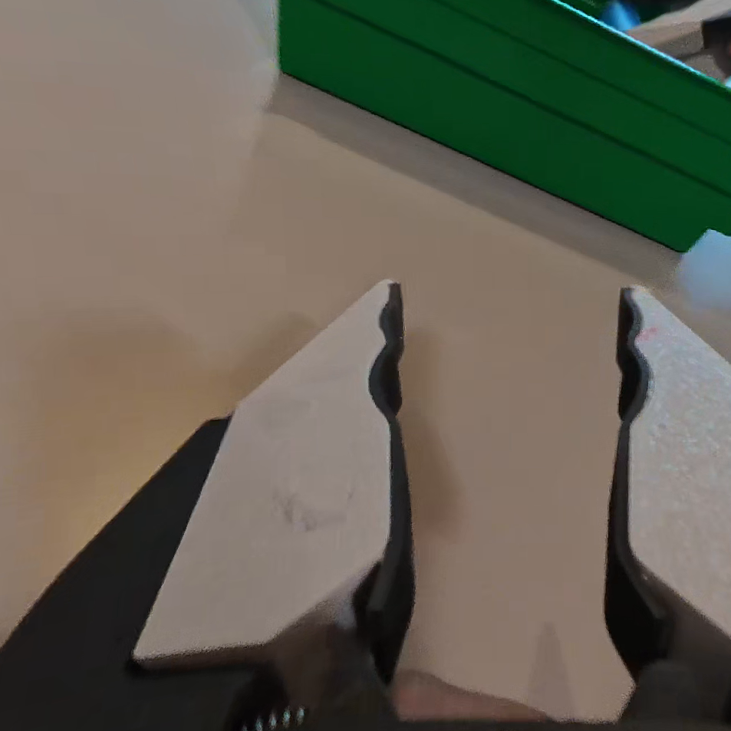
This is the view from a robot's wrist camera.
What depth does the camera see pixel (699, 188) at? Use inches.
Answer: 12.1 in
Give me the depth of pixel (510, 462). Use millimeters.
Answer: 236 mm
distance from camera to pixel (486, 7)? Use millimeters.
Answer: 283 mm
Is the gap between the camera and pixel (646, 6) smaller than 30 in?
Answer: yes
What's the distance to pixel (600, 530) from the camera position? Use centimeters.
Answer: 22.5 cm
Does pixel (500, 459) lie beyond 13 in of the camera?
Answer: no
